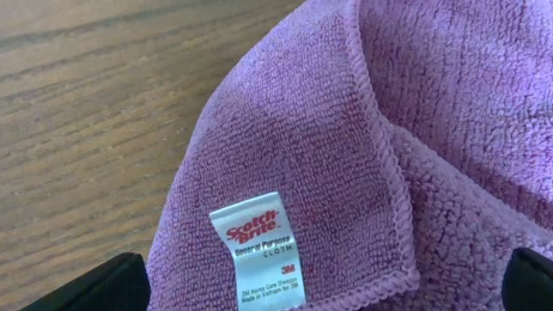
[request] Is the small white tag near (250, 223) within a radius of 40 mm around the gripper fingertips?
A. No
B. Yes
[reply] B
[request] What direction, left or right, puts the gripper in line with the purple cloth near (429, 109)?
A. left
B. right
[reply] B
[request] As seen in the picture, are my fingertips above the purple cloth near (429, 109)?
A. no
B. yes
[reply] A
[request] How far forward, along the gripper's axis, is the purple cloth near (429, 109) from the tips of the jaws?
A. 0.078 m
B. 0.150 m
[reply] A
